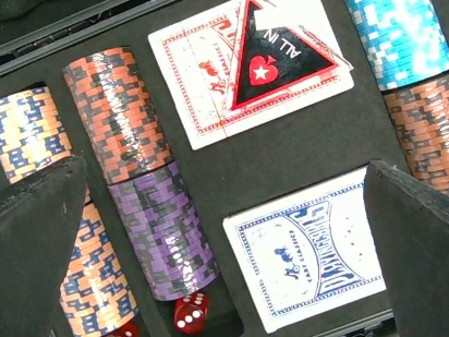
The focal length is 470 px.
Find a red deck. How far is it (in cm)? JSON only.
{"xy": [197, 71], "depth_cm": 24.5}
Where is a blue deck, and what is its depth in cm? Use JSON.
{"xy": [312, 244], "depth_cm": 24.8}
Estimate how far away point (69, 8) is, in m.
0.257
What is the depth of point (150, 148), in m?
0.245
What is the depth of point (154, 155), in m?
0.245
